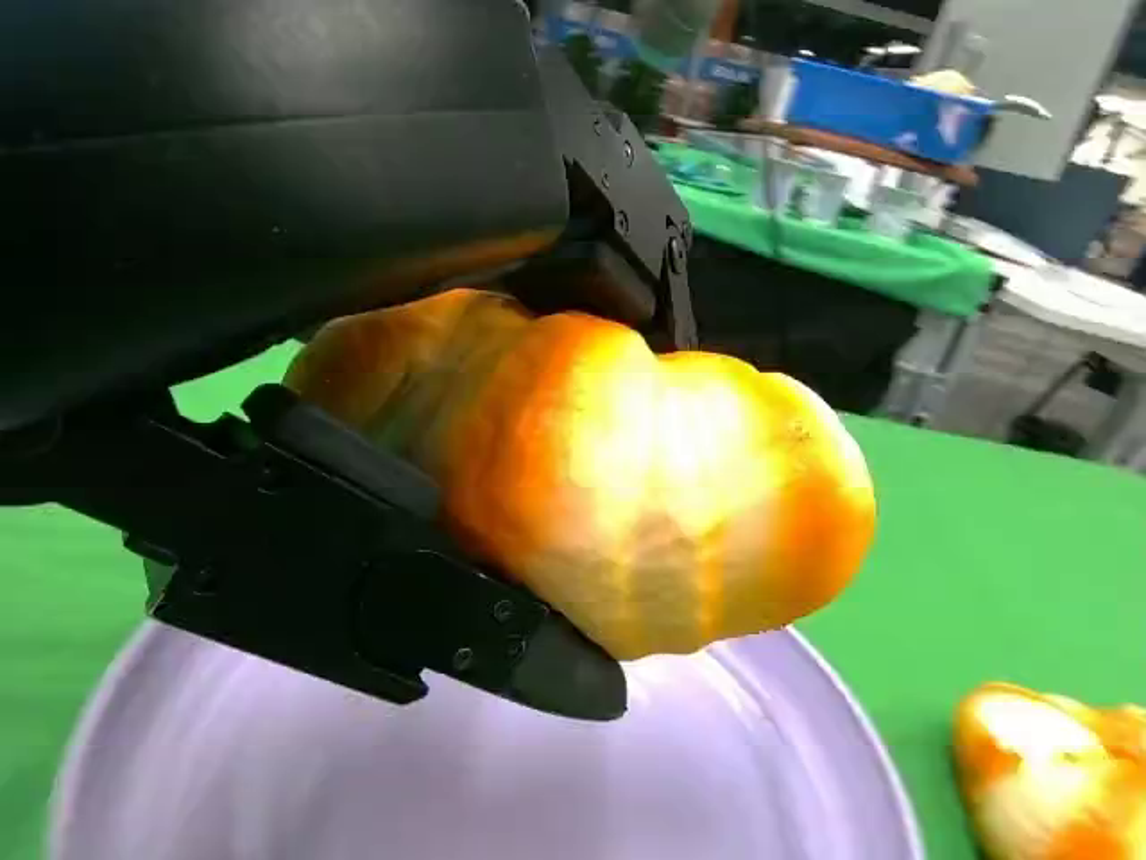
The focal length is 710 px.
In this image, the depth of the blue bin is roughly 0.823 m.
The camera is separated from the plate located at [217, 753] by 0.170 m.
